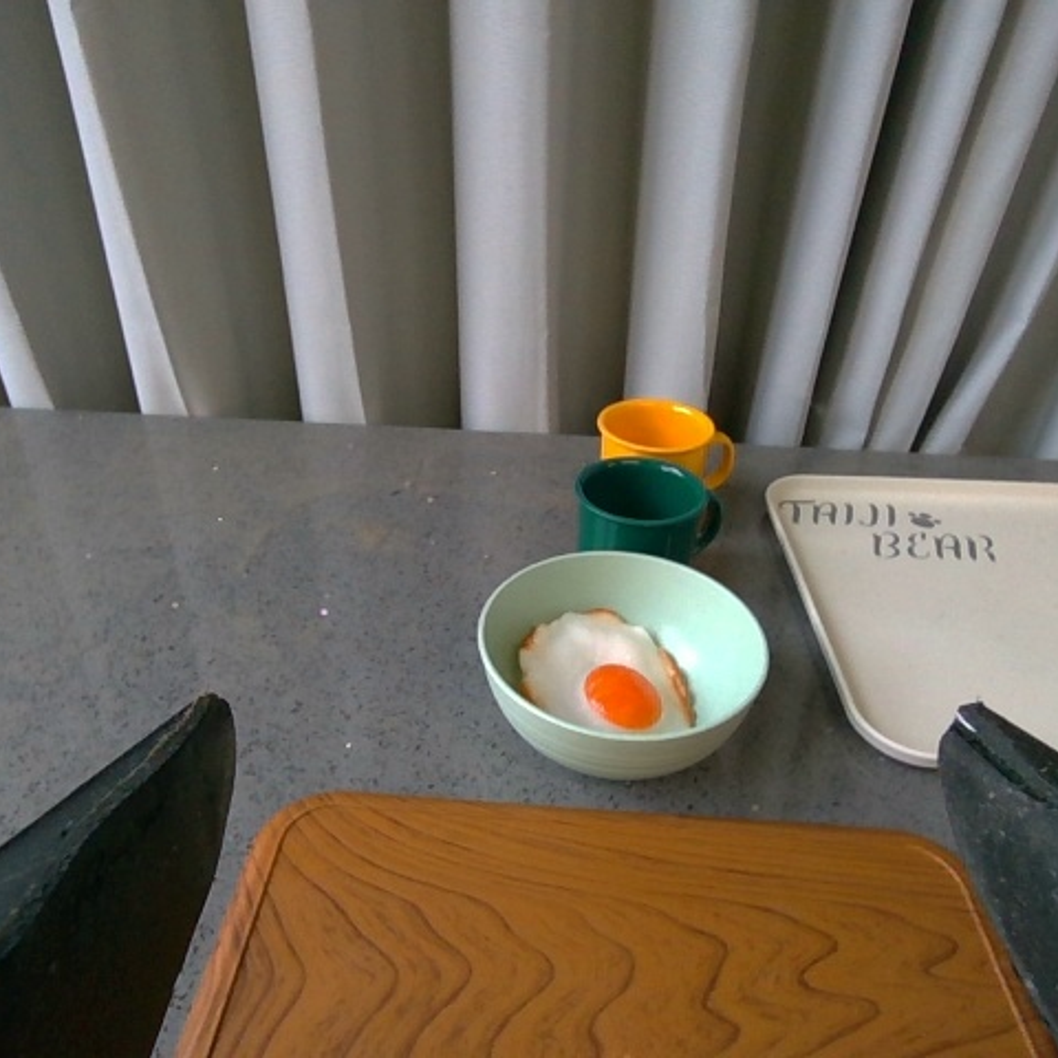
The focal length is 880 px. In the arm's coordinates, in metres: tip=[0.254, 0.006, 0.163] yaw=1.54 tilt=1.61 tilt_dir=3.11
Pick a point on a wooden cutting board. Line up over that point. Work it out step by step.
Wooden cutting board: at (397, 924)
Where the gripper would land: below the picture
Gap right in the picture ~ -0.039 m
Gap up in the picture ~ 0.137 m
Picture right, in the arm's axes = (cos(yaw), sin(yaw)) = (cos(1.54), sin(1.54)) = (0.031, 1.000)
Picture up, in the arm's axes = (-sin(yaw), cos(yaw)) = (-1.000, 0.031)
Move = gap right * picture right + gap up * picture up = -0.039 * (0.031, 1.000) + 0.137 * (-1.000, 0.031) = (-0.138, -0.035) m
Goal = tip + move = (0.254, 0.006) + (-0.138, -0.035) = (0.116, -0.029) m
Distance to move = sqrt((-0.138)**2 + (-0.035)**2) = 0.142 m
Lined up to begin with (within 0.02 m)? 0.142 >= 0.02, so no
